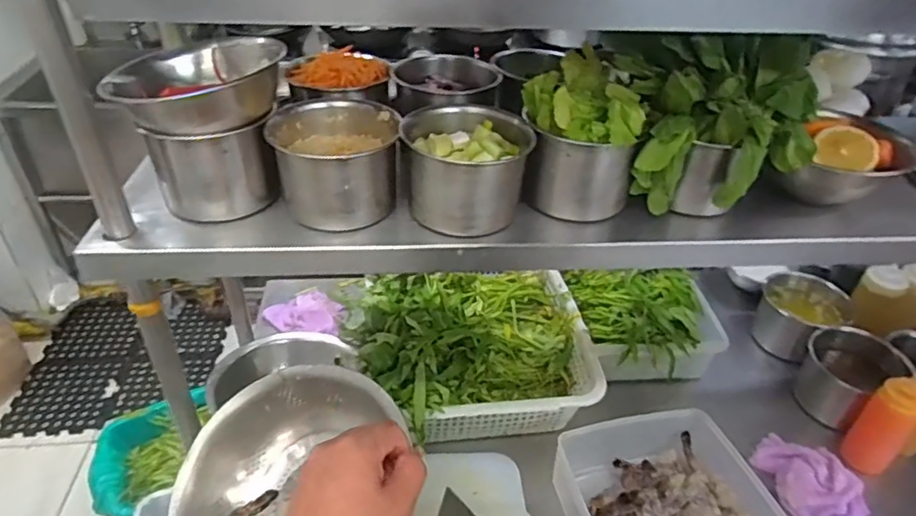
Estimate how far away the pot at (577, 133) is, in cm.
57.9
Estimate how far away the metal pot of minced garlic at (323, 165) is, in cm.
57.5
